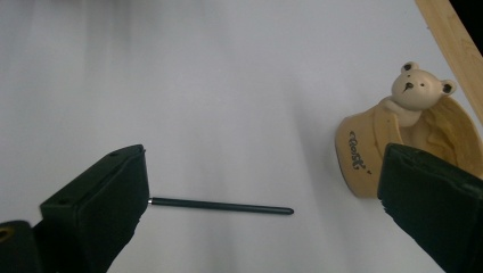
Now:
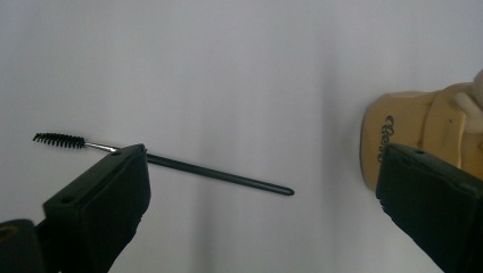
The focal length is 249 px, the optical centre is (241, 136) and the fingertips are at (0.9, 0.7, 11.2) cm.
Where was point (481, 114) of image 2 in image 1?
[405, 111]
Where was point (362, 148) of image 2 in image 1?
[341, 163]
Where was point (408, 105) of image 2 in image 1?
[361, 119]
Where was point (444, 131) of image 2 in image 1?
[387, 129]
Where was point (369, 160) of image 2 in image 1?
[349, 171]
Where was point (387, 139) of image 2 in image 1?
[355, 148]
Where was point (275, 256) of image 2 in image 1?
out of view
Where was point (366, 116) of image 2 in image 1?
[336, 137]
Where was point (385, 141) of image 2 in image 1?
[354, 151]
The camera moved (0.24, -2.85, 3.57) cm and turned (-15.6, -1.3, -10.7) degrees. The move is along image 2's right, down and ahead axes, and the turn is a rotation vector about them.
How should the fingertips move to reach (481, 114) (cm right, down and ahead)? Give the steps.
Match in image 1: (405, 111)
Lens distortion: small
With the camera's turn undone = (405, 111) rotated by (15.6, 1.3, 10.7) degrees = (430, 73)
Parallax in x = 430 - 481 = -51 px
Pixels from centre = 430 - 241 = 189 px
Depth = (focal length * move right - pixels from centre * move ahead) / parallax = (249 * 0.24 - 189 * 3.57) / (-51) = (59.76 - 674.73) / (-51) = -614.97 / (-51) = 12.1 cm
Right of the camera = (x - centre x) * depth / focal length = (481 - 241) * 12.1 / 249 = 11.7 cm
Down from the camera = (y - centre y) * depth / focal length = (114 - 136) * 12.1 / 249 = -1.1 cm
Offset = (right, down, depth) - fingertips = (11.7, -1.1, 12.1) - (0.9, 0.7, 11.2) = (10.8, -1.8, 0.9) cm
Between the fingers? no
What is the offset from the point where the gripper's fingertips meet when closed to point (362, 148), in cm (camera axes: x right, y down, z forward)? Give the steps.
Match in image 1: (341, 163)
Lens distortion: small
With the camera's turn undone = (341, 163) rotated by (15.6, 1.3, 10.7) degrees = (347, 114)
Parallax in y = 114 - 148 = -34 px
Pixels from centre = 114 - 136 = -22 px
Depth = (focal length * move down - pixels from centre * move ahead) / parallax = (249 * (-2.85) - (-22) * 3.57) / (-34) = (-709.65 - (-78.54)) / (-34) = -631.11 / (-34) = 18.6 cm
Right of the camera: about 9.2 cm
Down from the camera: about 0.9 cm
Offset = (right, down, depth) - fingertips = (9.2, 0.9, 18.6) - (0.9, 0.7, 11.2) = (8.3, 0.2, 7.4) cm
Between the fingers? no
